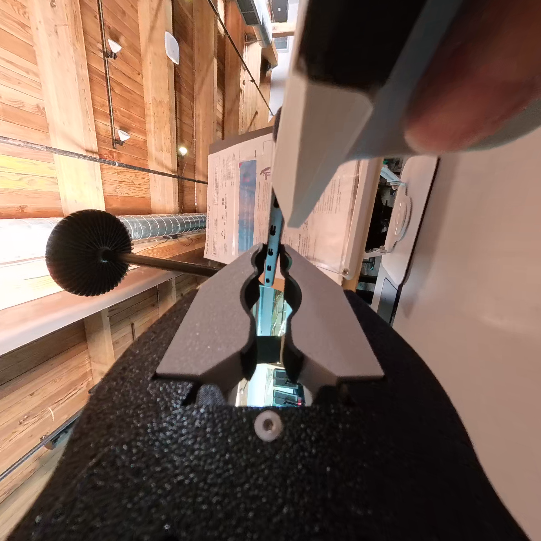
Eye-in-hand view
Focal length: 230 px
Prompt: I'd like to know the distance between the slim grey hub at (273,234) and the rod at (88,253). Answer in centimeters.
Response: 119.9

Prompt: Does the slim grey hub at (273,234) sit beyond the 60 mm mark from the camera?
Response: yes

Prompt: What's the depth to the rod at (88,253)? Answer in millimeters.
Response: 1005

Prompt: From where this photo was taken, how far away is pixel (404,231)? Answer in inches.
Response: 16.2

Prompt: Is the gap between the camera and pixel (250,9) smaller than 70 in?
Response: no

